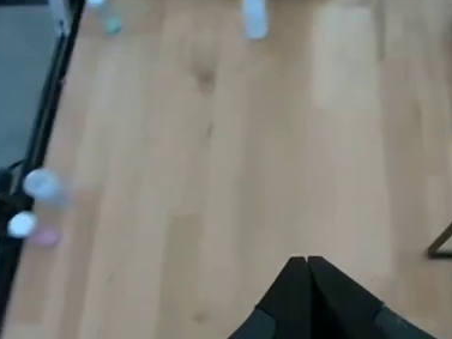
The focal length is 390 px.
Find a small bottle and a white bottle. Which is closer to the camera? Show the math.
Small bottle: pixel (41, 235), depth ≈ 47.6 cm
White bottle: pixel (257, 24), depth ≈ 57.4 cm
Depths: 47.6 < 57.4
Closer to the camera: small bottle
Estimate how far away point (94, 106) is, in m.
0.570
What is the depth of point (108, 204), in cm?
51.4
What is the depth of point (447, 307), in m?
0.446
